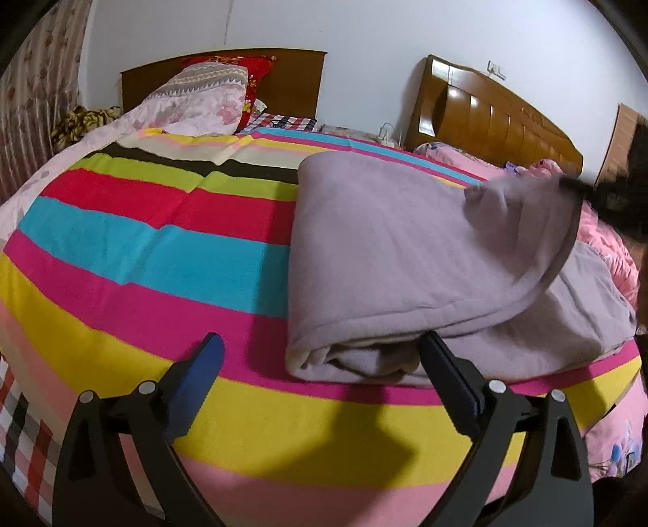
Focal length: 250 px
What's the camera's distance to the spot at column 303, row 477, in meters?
0.078 m
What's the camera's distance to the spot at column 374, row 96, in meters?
1.297 m
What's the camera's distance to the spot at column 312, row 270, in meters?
0.122 m
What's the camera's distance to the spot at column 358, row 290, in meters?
0.110 m
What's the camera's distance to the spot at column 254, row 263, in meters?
0.166 m
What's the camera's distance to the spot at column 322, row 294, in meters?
0.111 m
